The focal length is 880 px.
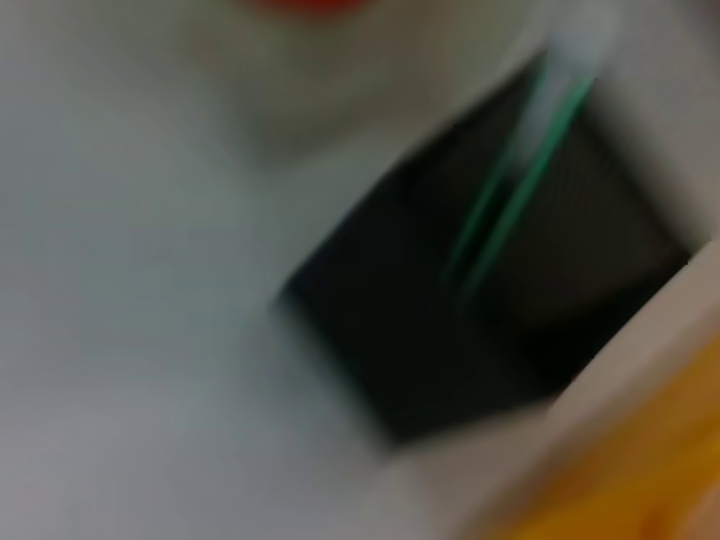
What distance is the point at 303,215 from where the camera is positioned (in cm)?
34.2

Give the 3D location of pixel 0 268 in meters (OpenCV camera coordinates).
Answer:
(-0.120, -0.001, 0.299)

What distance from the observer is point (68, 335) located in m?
0.30

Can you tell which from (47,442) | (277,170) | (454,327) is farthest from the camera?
(277,170)

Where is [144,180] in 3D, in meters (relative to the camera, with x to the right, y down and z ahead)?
(-0.079, -0.033, 0.324)

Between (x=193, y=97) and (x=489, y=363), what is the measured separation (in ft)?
0.54

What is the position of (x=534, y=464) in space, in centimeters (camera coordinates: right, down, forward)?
(6.8, 7.6, 34.8)

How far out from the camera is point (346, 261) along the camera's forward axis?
0.27m

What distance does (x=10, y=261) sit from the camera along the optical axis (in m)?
0.30

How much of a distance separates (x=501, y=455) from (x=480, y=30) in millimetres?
181

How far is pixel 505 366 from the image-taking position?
0.24 meters

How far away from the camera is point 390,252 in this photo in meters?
0.25

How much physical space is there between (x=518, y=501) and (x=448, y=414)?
0.286 feet

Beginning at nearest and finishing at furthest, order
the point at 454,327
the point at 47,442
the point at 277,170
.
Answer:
the point at 454,327
the point at 47,442
the point at 277,170

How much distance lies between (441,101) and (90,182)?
5.83 inches

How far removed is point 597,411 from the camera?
1.186 ft

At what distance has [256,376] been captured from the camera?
0.32 m

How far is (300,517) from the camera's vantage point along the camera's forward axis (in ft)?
1.02

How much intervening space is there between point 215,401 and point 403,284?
9.6 cm

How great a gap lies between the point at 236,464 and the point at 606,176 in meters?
0.16

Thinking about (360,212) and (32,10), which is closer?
(360,212)

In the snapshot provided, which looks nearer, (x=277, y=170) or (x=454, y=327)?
(x=454, y=327)

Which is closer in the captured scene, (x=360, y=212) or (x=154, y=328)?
(x=360, y=212)
